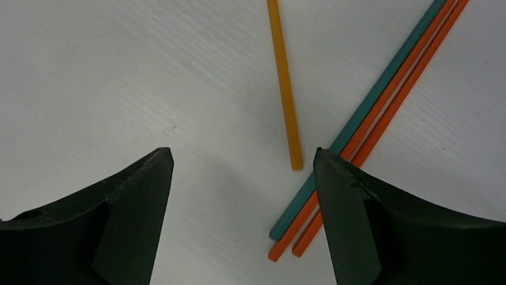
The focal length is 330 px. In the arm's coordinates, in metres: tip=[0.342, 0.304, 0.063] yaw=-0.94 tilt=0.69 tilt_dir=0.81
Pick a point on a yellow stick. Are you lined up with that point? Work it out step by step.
Yellow stick: at (290, 123)
Going straight down, the gripper lands at: (255, 128)
Error right in the picture ≈ 0.022 m
Error up in the picture ≈ 0.004 m
Picture right, in the arm's axes = (cos(yaw), sin(yaw)) = (cos(-0.94), sin(-0.94)) = (0.590, -0.808)
Picture up, in the arm's axes = (-sin(yaw), cos(yaw)) = (0.808, 0.590)
Move = error right * picture right + error up * picture up = 0.022 * (0.590, -0.808) + 0.004 * (0.808, 0.590) = (0.016, -0.015) m
Goal = tip + move = (0.342, 0.304) + (0.016, -0.015) = (0.358, 0.289) m
Length of the move = sqrt(0.016^2 + (-0.015)^2) = 0.022 m
Lined up (within 0.02 m)? 0.022 >= 0.02, so no
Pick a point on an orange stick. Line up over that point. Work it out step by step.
Orange stick: at (313, 227)
Going straight down, the gripper lands at: (255, 128)
Error right in the picture ≈ 0.036 m
Error up in the picture ≈ -0.062 m
Picture right, in the arm's axes = (cos(yaw), sin(yaw)) = (cos(-0.94), sin(-0.94)) = (0.590, -0.808)
Picture up, in the arm's axes = (-sin(yaw), cos(yaw)) = (0.808, 0.590)
Move = error right * picture right + error up * picture up = 0.036 * (0.590, -0.808) + (-0.062) * (0.808, 0.590) = (-0.029, -0.066) m
Goal = tip + move = (0.342, 0.304) + (-0.029, -0.066) = (0.313, 0.238) m
Length of the move = sqrt((-0.029)^2 + (-0.066)^2) = 0.072 m
Lined up before moving (within 0.02 m)? 0.072 >= 0.02, so no
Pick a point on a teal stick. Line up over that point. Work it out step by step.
Teal stick: at (296, 204)
Going straight down, the gripper lands at: (255, 128)
Error right in the picture ≈ 0.026 m
Error up in the picture ≈ -0.047 m
Picture right, in the arm's axes = (cos(yaw), sin(yaw)) = (cos(-0.94), sin(-0.94)) = (0.590, -0.808)
Picture up, in the arm's axes = (-sin(yaw), cos(yaw)) = (0.808, 0.590)
Move = error right * picture right + error up * picture up = 0.026 * (0.590, -0.808) + (-0.047) * (0.808, 0.590) = (-0.023, -0.049) m
Goal = tip + move = (0.342, 0.304) + (-0.023, -0.049) = (0.319, 0.255) m
Length of the move = sqrt((-0.023)^2 + (-0.049)^2) = 0.054 m
Lined up before moving (within 0.02 m)? 0.054 >= 0.02, so no
